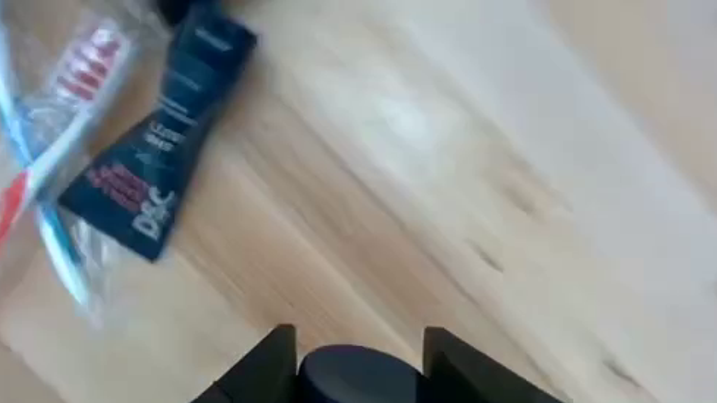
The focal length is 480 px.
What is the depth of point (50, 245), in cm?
20.2
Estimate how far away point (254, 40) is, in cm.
17.5
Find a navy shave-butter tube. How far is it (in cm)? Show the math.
Location: (125, 195)
Edge pixels: (105, 232), (246, 29)
Apparent span = √((246 - 105)² + (232 - 29)²) = 247 px
Physical span ≈ 9.8 cm
Distance from the camera = focal length × physical span / apparent span = 480 × 9.8 / 247 = 19.0 cm
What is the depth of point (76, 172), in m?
0.196
